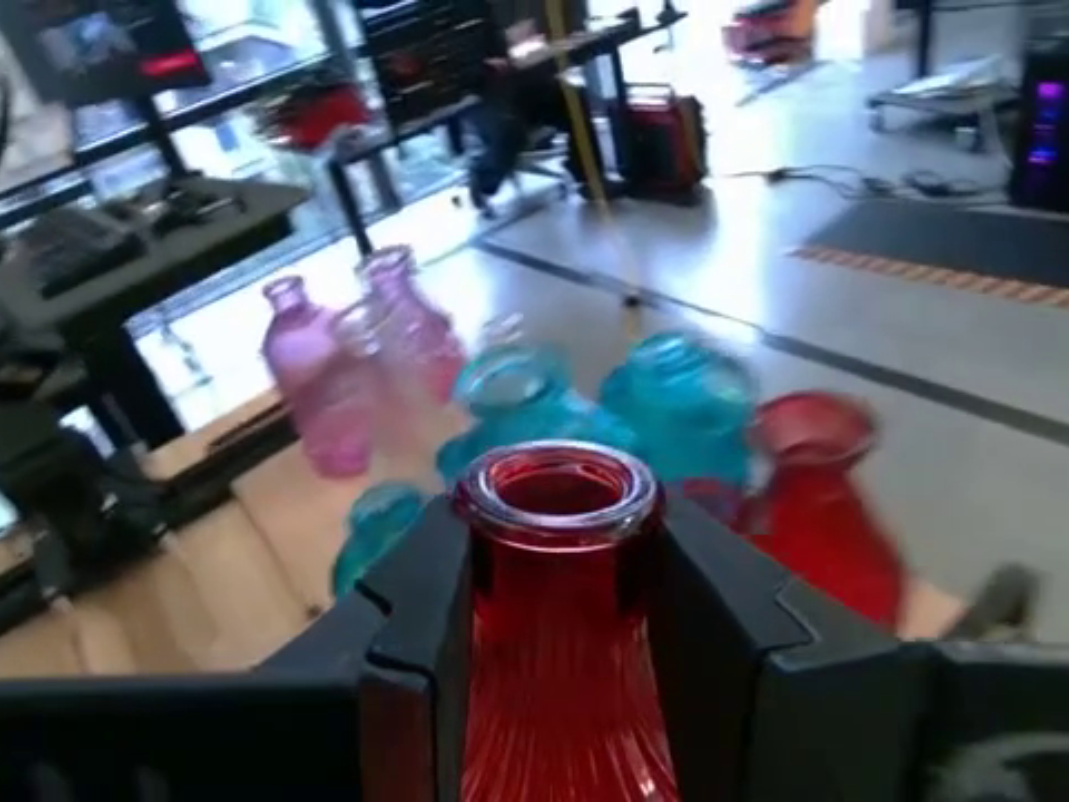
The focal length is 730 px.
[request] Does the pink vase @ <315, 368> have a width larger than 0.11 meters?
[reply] No
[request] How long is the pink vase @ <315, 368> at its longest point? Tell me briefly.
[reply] Roughly 0.132 meters at its longest.
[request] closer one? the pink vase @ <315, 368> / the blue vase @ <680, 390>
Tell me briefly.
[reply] The blue vase is closer.
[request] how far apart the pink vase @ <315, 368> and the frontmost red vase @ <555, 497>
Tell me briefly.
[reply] Around 0.352 meters, point to point.
